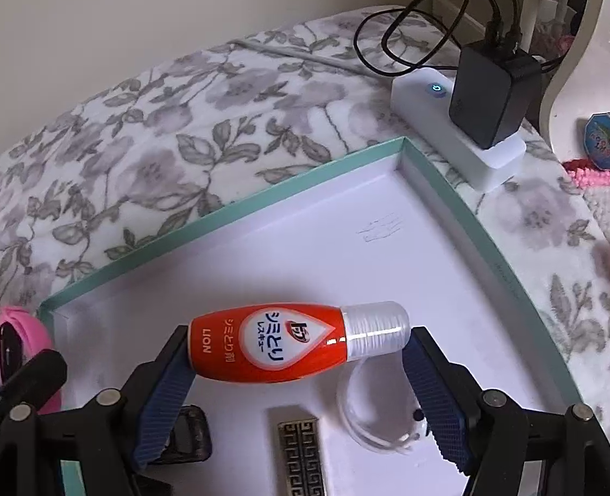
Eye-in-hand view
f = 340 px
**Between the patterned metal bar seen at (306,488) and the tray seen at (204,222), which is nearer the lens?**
patterned metal bar

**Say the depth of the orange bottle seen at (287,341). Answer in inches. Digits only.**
4.0

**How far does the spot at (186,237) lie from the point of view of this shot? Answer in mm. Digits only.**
206

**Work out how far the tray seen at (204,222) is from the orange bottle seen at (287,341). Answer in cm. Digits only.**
12.3

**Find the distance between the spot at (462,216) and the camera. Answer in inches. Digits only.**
7.3

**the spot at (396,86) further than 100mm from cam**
Yes.

